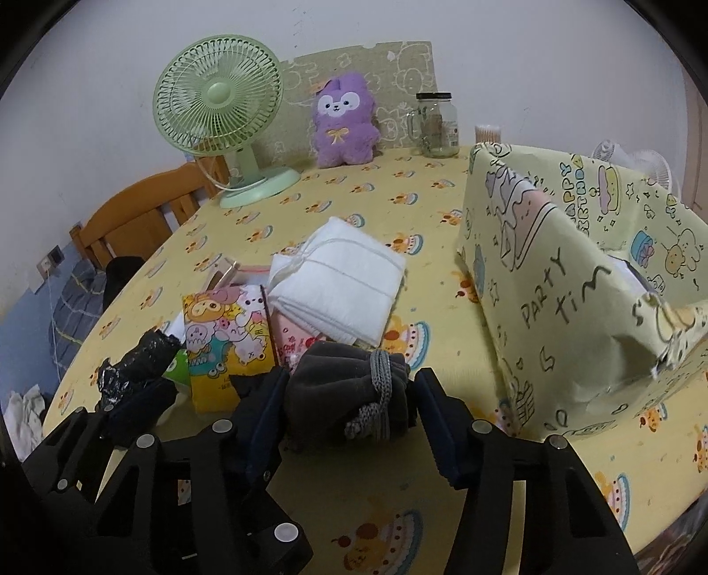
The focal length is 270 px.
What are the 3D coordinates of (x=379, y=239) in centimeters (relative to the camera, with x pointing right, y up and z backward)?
(2.7, 6.3, -25.9)

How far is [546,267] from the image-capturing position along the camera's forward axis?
73mm

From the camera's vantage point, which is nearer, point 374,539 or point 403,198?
point 374,539

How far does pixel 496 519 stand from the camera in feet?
0.129

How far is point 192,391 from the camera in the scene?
0.112m

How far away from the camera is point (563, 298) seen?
2.52 inches

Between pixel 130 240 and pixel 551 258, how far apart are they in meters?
1.134

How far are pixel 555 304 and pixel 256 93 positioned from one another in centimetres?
46.1

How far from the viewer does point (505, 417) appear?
11.6cm

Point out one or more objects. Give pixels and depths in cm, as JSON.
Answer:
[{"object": "black plastic roll", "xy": [133, 367], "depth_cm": 13.7}, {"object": "folded white cloth", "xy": [341, 283], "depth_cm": 16.5}, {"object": "cartoon-print tissue pack", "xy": [226, 336], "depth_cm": 13.0}, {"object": "grey drawstring pouch", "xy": [350, 389], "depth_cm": 10.2}]

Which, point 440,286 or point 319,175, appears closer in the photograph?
point 440,286

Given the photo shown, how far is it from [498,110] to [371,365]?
683 millimetres

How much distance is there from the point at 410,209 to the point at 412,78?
421 millimetres

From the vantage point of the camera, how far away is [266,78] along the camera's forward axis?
302 millimetres

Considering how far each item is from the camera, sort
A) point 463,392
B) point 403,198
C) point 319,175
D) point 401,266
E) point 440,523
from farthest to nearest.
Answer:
point 319,175
point 403,198
point 401,266
point 463,392
point 440,523

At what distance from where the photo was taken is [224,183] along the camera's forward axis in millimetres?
615

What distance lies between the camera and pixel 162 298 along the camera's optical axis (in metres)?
0.262

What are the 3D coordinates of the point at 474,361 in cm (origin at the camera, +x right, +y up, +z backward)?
(7.1, -3.3, -14.5)
